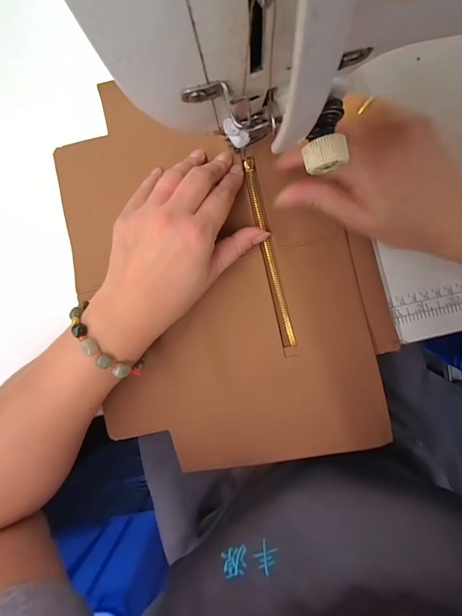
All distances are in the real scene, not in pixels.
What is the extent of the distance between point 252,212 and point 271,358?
12.5 centimetres

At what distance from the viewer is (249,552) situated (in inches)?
9.45

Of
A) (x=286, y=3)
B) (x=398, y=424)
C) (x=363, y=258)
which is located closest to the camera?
(x=286, y=3)

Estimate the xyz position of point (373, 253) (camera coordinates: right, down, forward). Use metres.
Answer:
(0.122, -0.049, 0.258)

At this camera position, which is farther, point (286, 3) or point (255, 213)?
point (255, 213)

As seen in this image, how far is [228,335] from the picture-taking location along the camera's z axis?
0.269 meters

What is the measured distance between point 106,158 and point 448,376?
96.6 cm

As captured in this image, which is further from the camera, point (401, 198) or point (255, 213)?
point (255, 213)

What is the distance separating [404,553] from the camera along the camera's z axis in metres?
0.223

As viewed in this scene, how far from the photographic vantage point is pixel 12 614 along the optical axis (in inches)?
8.37

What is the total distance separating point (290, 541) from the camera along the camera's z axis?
0.804 ft

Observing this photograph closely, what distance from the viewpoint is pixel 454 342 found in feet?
2.208

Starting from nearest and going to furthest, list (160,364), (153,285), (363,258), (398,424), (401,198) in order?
1. (401,198)
2. (153,285)
3. (363,258)
4. (160,364)
5. (398,424)

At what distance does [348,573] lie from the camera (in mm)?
224

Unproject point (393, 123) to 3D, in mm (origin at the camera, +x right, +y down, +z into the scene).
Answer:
(93, -107, 162)

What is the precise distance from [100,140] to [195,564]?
34.2 centimetres

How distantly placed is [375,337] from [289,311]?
0.075m

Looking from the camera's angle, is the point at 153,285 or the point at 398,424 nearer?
the point at 153,285

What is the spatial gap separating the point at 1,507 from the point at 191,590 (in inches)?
5.58

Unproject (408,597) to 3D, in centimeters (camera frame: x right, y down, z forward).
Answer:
(10.3, 16.4, 20.5)

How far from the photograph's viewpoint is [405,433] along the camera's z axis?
404 millimetres

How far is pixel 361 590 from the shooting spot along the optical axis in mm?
215

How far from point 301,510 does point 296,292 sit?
167 millimetres
